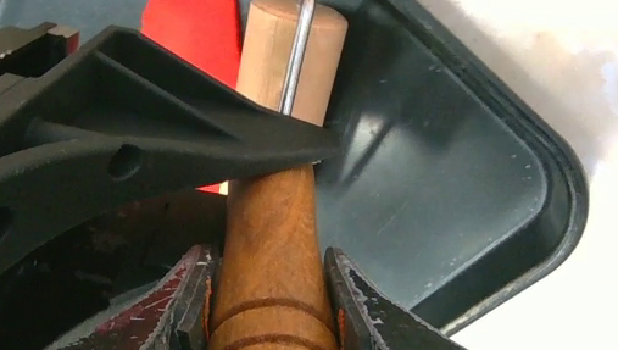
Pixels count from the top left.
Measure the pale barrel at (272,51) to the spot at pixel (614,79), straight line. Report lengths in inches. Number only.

4.9

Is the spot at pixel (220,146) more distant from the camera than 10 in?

No

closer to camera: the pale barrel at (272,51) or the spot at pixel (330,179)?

pale barrel at (272,51)

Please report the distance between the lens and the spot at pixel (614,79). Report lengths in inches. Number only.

7.7

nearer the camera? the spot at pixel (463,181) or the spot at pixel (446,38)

spot at pixel (446,38)

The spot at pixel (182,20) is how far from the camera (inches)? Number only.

10.8

